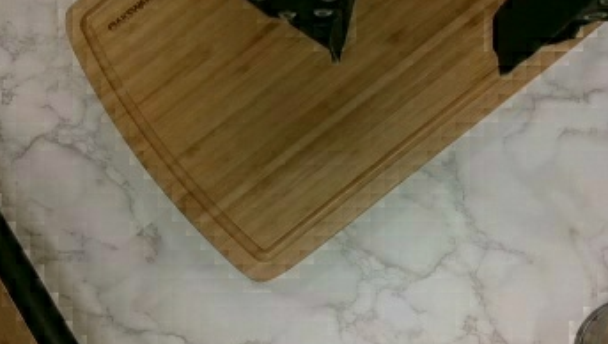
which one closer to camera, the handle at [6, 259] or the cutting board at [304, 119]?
The handle.
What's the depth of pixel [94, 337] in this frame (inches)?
Around 18 inches.
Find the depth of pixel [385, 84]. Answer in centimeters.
Around 45 centimeters.
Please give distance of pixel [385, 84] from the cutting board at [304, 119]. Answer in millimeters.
Around 73 millimeters.
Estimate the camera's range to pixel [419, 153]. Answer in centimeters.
Around 44 centimeters.
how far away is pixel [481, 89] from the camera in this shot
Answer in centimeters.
Around 44 centimeters.
